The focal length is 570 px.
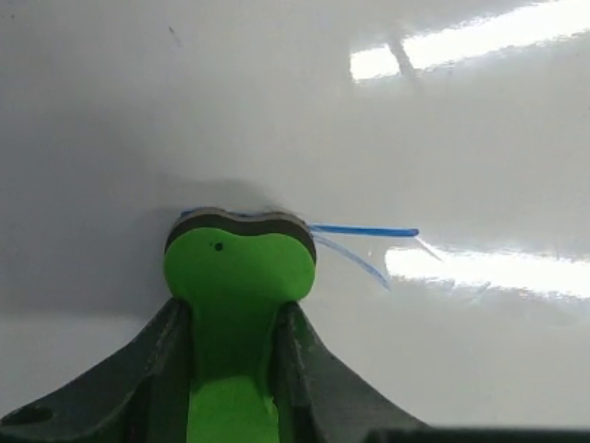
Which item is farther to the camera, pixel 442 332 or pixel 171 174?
pixel 442 332

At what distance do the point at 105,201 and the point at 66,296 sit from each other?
2.9cm

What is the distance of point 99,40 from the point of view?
126 millimetres

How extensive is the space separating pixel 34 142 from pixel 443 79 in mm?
100

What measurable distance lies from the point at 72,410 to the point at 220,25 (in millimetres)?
90

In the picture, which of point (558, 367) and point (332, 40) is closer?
point (332, 40)

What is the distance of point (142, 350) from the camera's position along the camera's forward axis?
4.04 inches

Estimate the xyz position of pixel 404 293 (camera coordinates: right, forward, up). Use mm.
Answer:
(31, 165, -21)

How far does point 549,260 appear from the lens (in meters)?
0.168

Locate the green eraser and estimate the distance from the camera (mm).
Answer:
(238, 263), 136 mm

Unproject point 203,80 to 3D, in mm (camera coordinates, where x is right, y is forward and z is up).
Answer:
(-22, 133, 33)

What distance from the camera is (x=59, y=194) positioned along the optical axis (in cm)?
13.7

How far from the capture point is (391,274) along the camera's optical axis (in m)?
0.162

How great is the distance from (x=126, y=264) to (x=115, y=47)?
5.4cm

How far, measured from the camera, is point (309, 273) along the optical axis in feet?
0.452

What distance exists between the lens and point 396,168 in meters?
0.150

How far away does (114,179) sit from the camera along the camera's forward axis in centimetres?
13.8

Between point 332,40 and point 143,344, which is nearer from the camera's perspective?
point 143,344
